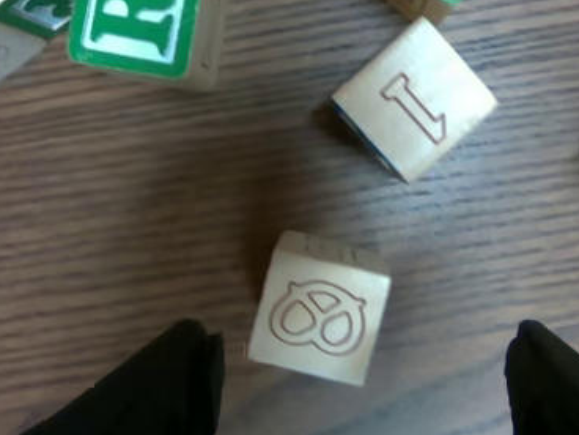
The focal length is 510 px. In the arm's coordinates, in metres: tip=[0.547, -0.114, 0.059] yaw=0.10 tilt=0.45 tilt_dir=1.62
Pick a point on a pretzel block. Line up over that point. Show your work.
Pretzel block: at (320, 309)
Spot straight below the gripper: (340, 304)
Gap right in the picture ≈ -0.004 m
Gap up in the picture ≈ -0.002 m
Picture right, in the arm's axes = (cos(yaw), sin(yaw)) = (cos(0.10), sin(0.10)) = (0.995, 0.100)
Picture up, in the arm's axes = (-sin(yaw), cos(yaw)) = (-0.100, 0.995)
Move = gap right · picture right + gap up · picture up = -0.004 · (0.995, 0.100) + (-0.002) · (-0.100, 0.995) = (-0.004, -0.002) m
Goal = tip + move = (0.547, -0.114) + (-0.004, -0.002) = (0.543, -0.116) m
Distance to move = √((-0.004)² + (-0.002)²) = 0.004 m
Already lined up (within 0.02 m)? 0.004 < 0.02, so yes
